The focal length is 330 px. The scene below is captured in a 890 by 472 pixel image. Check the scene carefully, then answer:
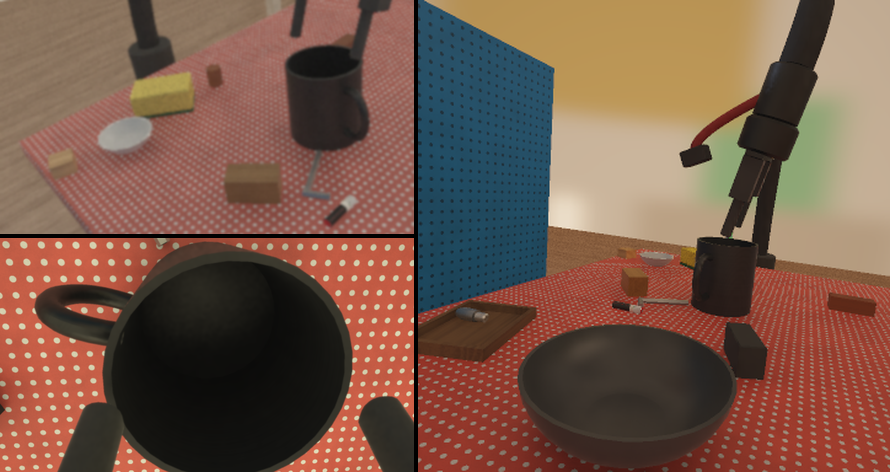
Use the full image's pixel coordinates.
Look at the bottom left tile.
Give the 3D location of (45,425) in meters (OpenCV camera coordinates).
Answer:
(-0.111, 0.049, 0.234)

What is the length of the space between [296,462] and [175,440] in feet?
0.491

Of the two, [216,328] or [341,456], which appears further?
[341,456]

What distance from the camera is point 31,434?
23.6 cm

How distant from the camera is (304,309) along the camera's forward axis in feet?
0.498

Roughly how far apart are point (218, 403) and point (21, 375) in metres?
0.131

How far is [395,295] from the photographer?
0.221 meters

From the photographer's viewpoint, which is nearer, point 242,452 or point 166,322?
point 242,452

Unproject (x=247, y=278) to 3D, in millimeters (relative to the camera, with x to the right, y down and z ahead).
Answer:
(25, -47, 206)

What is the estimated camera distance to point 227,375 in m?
0.226

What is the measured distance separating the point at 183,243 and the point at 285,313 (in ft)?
0.241

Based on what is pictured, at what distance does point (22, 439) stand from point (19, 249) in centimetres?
12.9

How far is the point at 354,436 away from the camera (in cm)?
25.9

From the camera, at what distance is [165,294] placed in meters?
0.205

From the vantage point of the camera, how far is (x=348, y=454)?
0.868 feet

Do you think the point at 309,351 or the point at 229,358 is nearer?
the point at 309,351

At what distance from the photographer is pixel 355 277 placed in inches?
8.45
